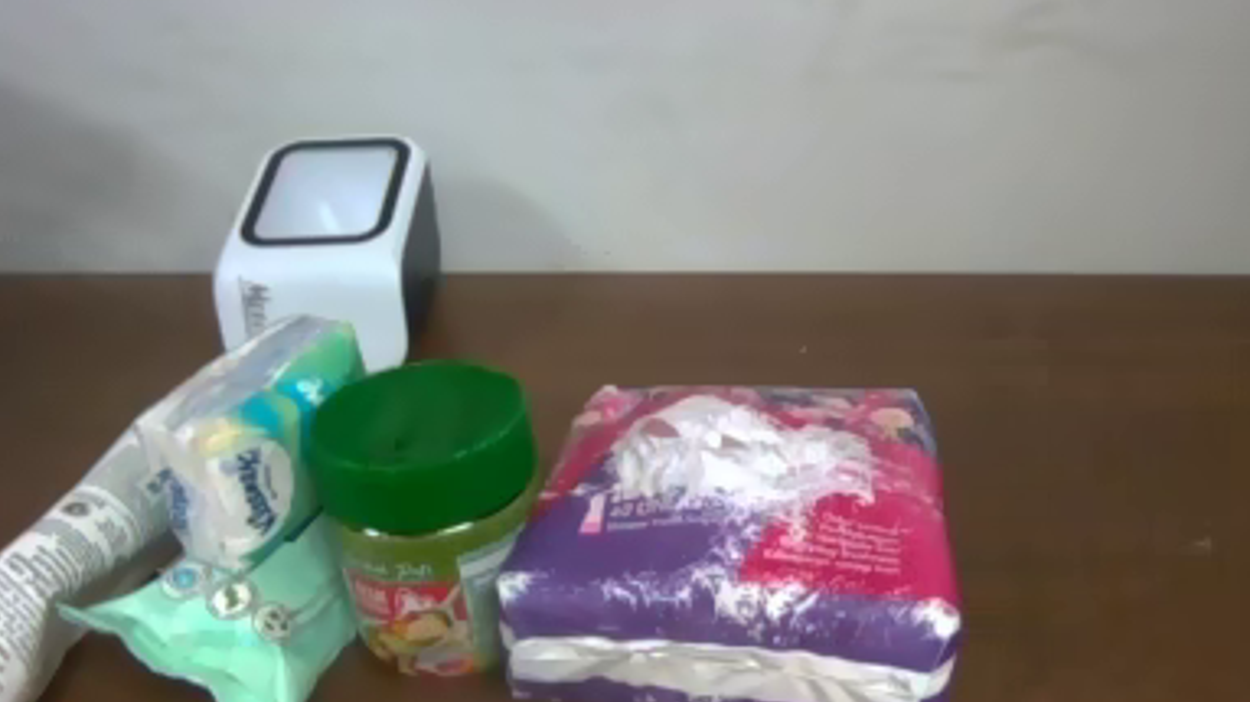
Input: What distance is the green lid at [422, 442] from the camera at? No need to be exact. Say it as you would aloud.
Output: thirty-one centimetres
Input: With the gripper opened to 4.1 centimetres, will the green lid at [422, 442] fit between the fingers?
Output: nope
